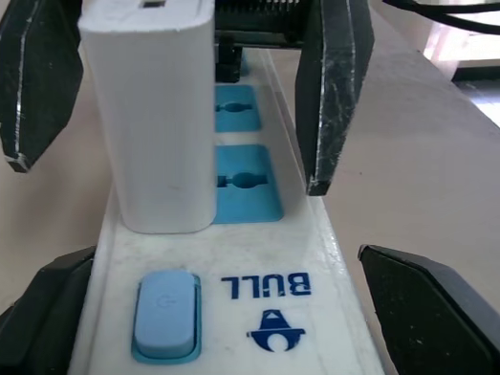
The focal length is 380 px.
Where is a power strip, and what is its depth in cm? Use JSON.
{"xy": [274, 288], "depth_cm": 7.7}
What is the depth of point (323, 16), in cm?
8.0
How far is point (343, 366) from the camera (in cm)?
6.5
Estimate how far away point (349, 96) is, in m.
0.075
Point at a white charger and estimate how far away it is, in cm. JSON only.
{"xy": [151, 115], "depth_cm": 6.7}
